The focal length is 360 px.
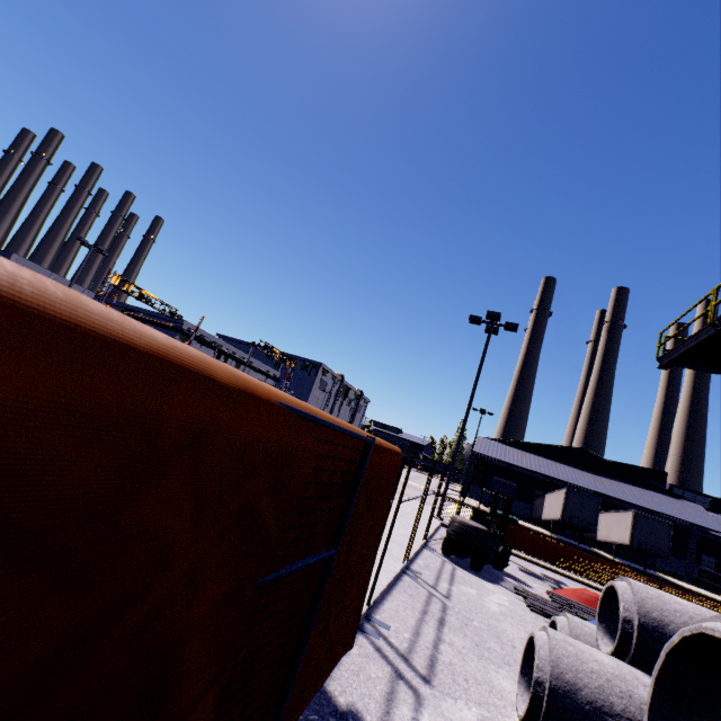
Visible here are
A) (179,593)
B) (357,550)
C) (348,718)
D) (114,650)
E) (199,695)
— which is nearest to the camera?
(114,650)

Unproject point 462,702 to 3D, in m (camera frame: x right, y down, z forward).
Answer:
(1.10, 3.70, 3.90)

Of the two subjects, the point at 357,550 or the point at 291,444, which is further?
the point at 357,550

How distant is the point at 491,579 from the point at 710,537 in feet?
176

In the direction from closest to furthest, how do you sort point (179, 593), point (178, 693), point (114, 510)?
point (114, 510), point (179, 593), point (178, 693)

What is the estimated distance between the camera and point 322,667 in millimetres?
2766

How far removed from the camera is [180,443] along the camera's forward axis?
0.82 metres

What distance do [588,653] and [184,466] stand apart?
5084mm

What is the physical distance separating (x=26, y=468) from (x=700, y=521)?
2031 inches

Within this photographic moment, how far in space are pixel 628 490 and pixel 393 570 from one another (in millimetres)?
45189

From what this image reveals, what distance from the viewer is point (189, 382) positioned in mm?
815

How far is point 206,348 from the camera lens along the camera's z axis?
210 ft

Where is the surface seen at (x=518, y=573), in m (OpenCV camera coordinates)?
(5.06, 6.83, 11.53)

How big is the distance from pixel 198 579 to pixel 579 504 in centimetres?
3651

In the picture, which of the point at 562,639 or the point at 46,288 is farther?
the point at 562,639

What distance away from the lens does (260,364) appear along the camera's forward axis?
77.4 metres

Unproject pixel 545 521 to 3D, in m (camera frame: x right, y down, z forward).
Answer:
(19.13, 16.57, 37.22)

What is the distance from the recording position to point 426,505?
2030 centimetres

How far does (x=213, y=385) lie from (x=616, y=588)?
18.8ft

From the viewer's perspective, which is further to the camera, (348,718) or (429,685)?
(429,685)

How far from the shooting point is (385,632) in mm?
4805

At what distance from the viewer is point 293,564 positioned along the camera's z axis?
1.66 metres

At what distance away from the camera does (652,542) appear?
28156 mm
